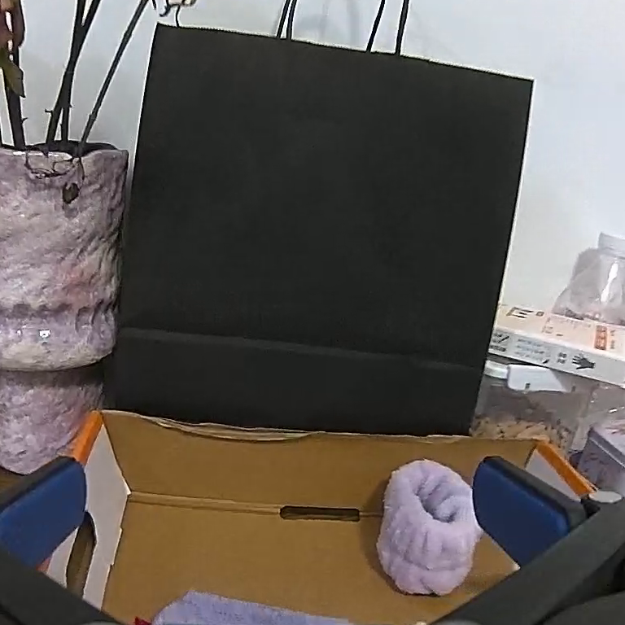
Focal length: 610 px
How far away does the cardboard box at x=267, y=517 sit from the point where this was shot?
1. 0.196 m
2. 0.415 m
2
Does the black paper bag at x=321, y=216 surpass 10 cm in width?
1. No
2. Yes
2
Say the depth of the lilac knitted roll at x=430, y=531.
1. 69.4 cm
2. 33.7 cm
2
